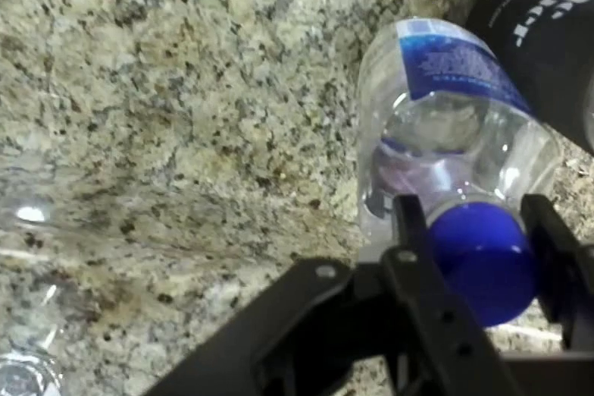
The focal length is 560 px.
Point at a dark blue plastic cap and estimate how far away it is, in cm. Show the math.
Pixel: (480, 245)
Edges: (459, 206), (515, 317)
Size in the image = sqrt((515 - 459)**2 + (317 - 206)**2) = 124 px
Real size ~ 3.3 cm
Distance = focal length * real size / size in the image = 560 * 3.3 / 124 = 14.9 cm
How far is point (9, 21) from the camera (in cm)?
32.4
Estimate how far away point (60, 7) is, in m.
0.326
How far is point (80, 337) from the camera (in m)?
0.286
